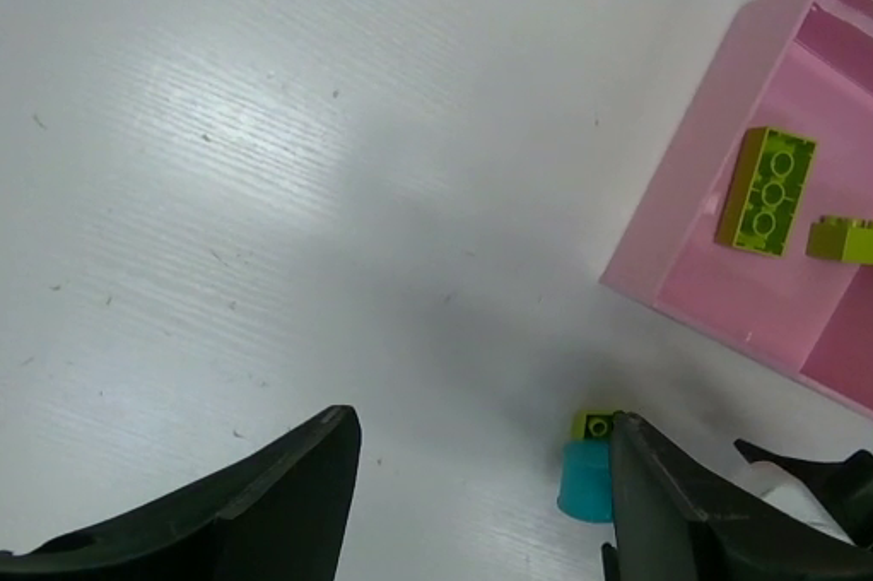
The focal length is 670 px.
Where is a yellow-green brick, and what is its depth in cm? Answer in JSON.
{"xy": [773, 161], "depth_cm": 35.1}
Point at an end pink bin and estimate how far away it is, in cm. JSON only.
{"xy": [831, 334], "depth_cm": 40.1}
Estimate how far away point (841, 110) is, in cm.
37.6
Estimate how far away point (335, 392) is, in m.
0.36
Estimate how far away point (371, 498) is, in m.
0.38
